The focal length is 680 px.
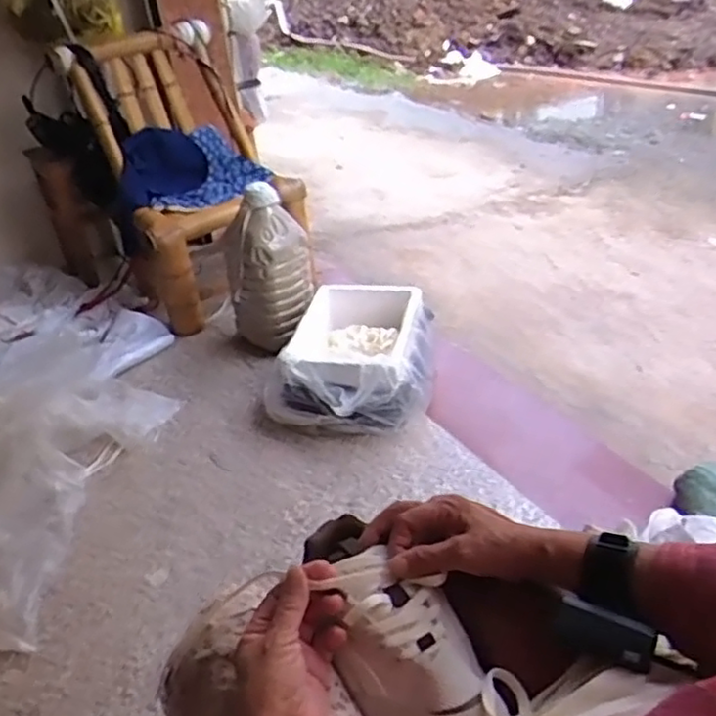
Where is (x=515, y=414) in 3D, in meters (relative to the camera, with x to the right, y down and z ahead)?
(0.352, 0.125, 1.506)

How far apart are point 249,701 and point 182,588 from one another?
2.425 feet

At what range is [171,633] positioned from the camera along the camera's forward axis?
106.7 centimetres

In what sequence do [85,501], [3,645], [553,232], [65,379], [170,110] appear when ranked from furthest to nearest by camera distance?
[553,232] → [170,110] → [65,379] → [85,501] → [3,645]

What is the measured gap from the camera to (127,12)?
197.6 centimetres

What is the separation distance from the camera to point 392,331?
5.121 ft

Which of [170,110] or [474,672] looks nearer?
[474,672]

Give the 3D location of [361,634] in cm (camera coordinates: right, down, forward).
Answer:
(0.3, 21.4, 52.3)

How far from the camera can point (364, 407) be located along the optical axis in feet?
4.539

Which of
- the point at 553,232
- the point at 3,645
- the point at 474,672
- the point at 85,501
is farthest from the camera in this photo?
the point at 553,232

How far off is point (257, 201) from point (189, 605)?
94.3 centimetres

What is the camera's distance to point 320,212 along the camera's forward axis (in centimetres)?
279.4

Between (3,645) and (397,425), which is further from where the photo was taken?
(397,425)

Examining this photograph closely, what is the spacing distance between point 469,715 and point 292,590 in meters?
0.152

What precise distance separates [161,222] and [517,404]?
100.4 cm

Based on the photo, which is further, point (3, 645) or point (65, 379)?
point (65, 379)

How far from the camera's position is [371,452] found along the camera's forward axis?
139.7 centimetres

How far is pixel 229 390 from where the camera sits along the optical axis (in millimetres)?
1622

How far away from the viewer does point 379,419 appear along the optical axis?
140.6 centimetres

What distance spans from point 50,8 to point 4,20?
0.574 feet

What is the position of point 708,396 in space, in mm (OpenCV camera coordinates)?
(852, 94, 1641)

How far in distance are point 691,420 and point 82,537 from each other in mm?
1321

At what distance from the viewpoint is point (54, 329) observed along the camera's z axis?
5.940ft
